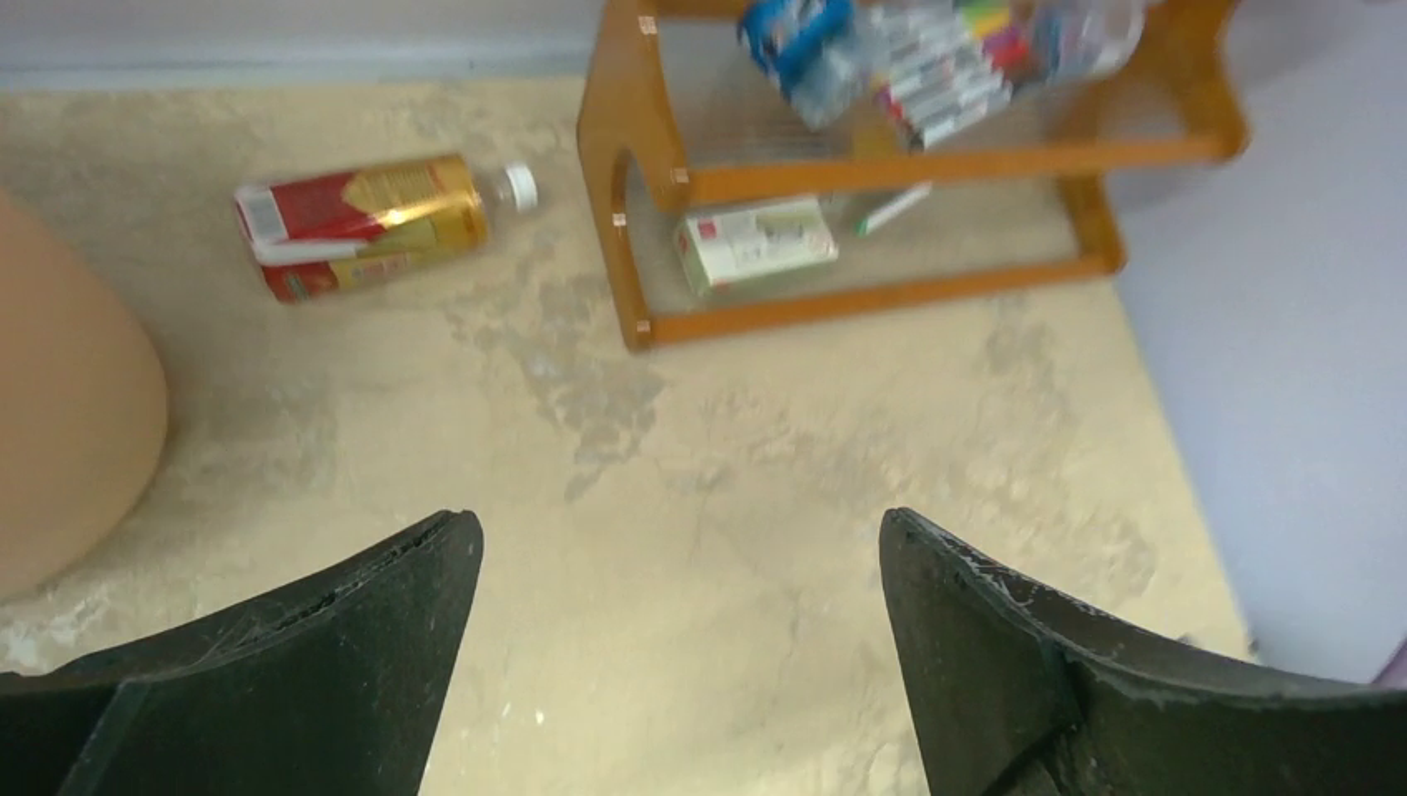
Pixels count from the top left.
- To grasp the bottle at (344, 228), what opening width is needed?
- 0.067 m
- Which has the larger distance to the camera, the wooden rack or the bottle at (344, 228)?
- the wooden rack
- How long is it, the bottle at (344, 228)?
- 0.180 m
